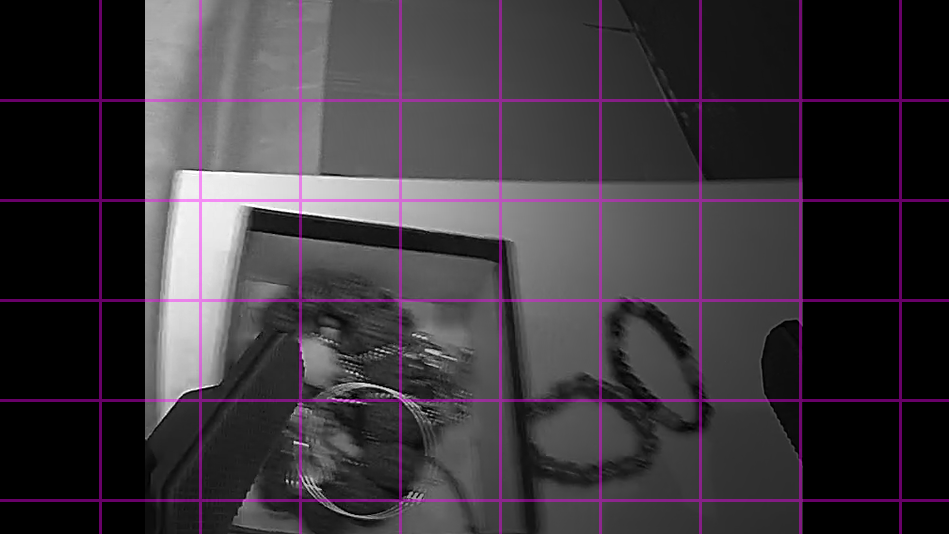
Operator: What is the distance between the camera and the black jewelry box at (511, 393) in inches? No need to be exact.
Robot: 8 inches.
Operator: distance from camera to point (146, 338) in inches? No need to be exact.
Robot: 9 inches.
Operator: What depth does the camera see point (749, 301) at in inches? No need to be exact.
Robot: 13 inches.
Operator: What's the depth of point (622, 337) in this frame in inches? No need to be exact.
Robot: 12 inches.
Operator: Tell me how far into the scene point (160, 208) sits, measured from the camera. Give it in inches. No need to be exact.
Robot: 11 inches.
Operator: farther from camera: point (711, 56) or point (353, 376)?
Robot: Point (711, 56).
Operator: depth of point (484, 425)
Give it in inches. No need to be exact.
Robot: 9 inches.
